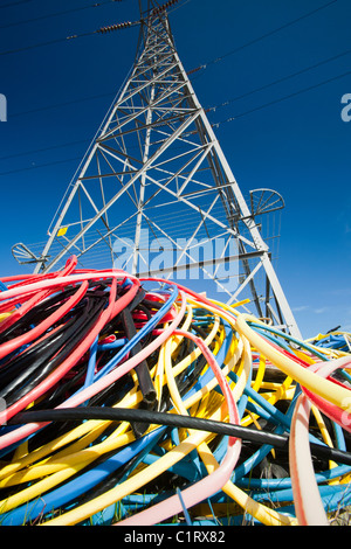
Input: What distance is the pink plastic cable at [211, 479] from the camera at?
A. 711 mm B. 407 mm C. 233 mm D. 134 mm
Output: A
